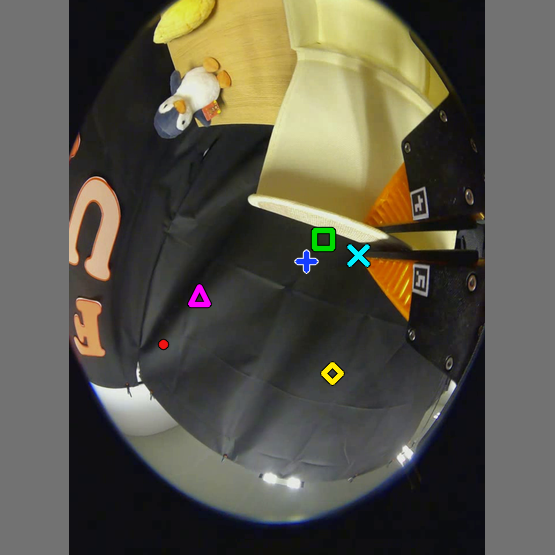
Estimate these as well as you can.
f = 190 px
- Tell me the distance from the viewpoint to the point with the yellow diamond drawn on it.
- 57.5 centimeters.
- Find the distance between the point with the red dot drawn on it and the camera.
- 64.9 centimeters.
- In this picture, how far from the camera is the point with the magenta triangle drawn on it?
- 68.8 centimeters.
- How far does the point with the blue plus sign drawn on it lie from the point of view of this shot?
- 66.0 centimeters.
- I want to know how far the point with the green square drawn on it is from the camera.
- 66.4 centimeters.
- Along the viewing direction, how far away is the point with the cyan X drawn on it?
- 63.2 centimeters.
